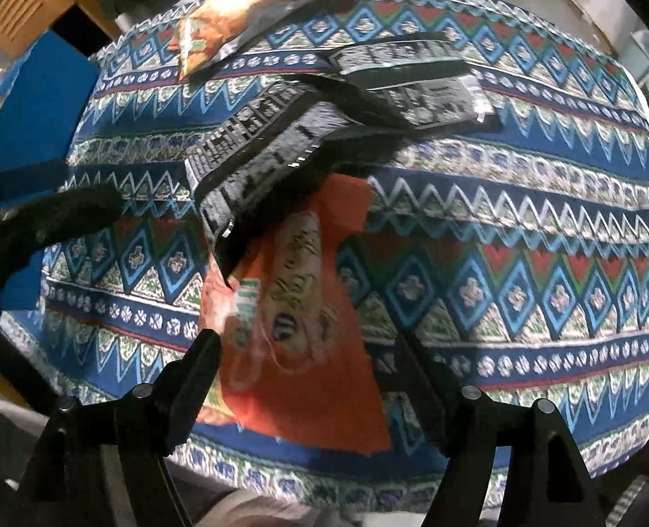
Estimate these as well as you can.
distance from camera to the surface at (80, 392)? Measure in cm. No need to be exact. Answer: 17 centimeters, roughly.
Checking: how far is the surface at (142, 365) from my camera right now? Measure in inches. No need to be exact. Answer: The surface at (142, 365) sits about 6 inches away.
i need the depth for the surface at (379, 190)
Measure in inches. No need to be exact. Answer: 6 inches from the camera.
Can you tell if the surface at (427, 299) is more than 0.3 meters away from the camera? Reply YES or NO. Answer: NO
